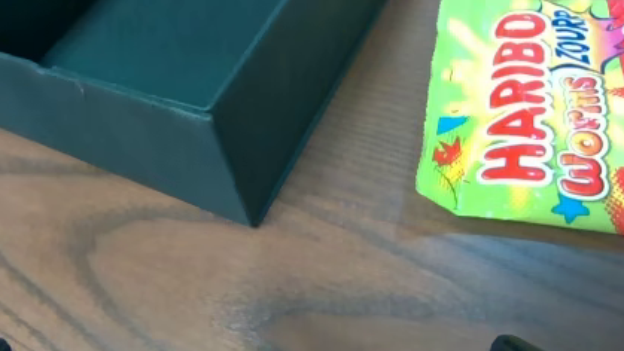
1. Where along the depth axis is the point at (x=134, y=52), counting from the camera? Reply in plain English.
The depth is 299 mm.
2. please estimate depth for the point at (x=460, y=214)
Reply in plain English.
Around 210 mm.
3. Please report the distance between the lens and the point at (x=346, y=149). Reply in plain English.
That's 245 mm.
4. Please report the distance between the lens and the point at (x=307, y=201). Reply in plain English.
The point at (x=307, y=201) sits about 230 mm away.
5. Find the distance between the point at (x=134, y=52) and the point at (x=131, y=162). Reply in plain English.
I get 109 mm.
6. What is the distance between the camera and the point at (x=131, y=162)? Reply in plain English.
I'd say 222 mm.
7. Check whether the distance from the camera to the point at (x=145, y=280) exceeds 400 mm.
nope
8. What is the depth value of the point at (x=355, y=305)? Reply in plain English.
The camera is 200 mm from the point at (x=355, y=305).
